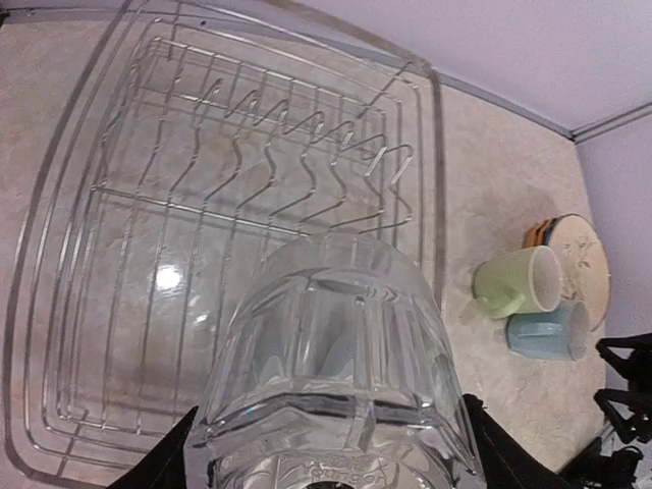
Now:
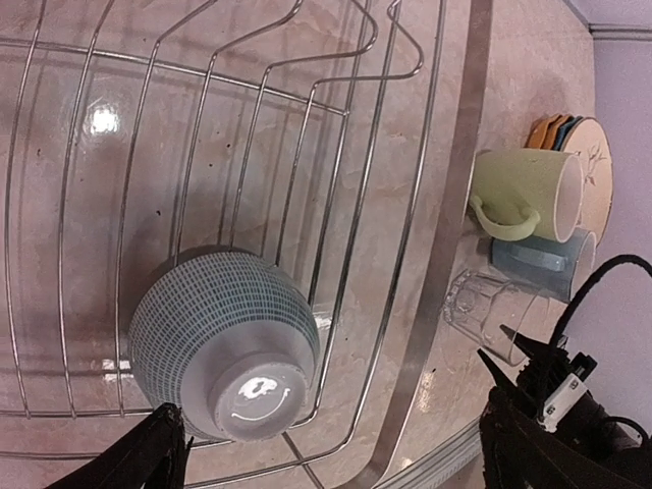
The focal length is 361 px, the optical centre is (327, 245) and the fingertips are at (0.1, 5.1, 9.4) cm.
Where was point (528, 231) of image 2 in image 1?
[511, 309]
